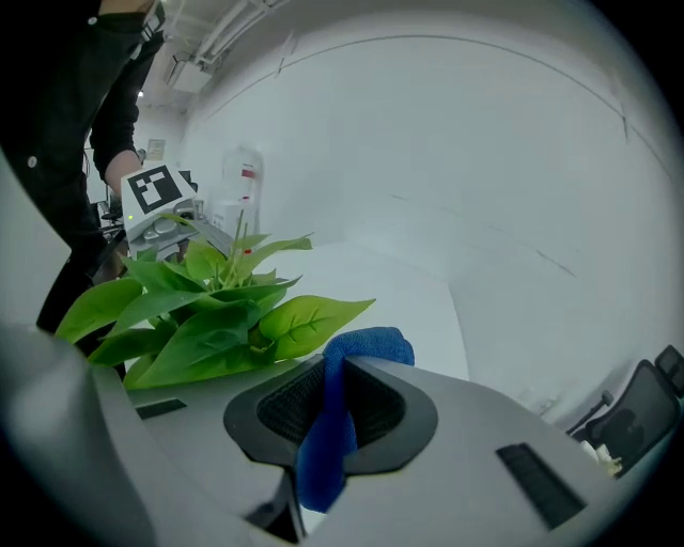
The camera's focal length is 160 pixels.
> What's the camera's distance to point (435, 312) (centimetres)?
44.0 cm
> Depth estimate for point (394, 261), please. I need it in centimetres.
76.8 cm
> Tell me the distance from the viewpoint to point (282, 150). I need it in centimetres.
94.8 cm
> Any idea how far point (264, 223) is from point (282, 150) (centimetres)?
58.8 cm
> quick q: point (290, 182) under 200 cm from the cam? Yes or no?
yes
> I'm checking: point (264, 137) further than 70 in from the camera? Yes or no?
no
